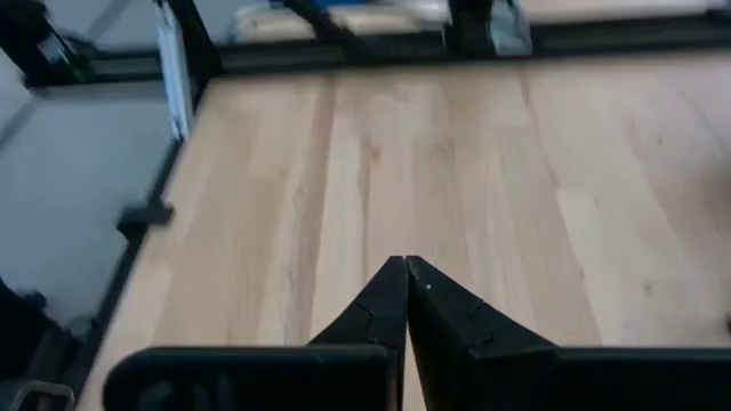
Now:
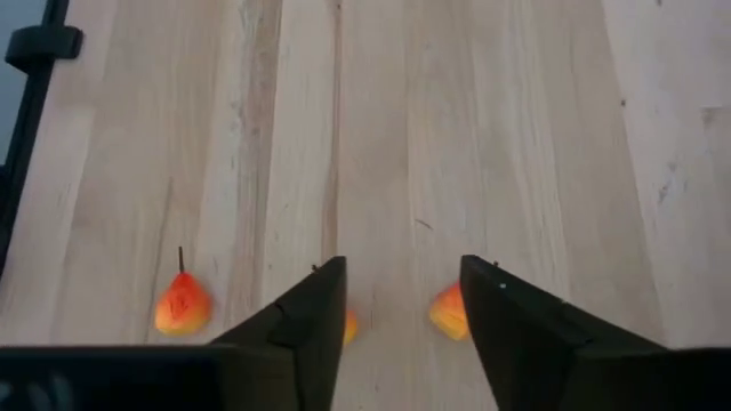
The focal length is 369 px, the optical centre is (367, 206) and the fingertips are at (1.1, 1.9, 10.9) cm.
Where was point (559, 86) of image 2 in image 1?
[532, 259]
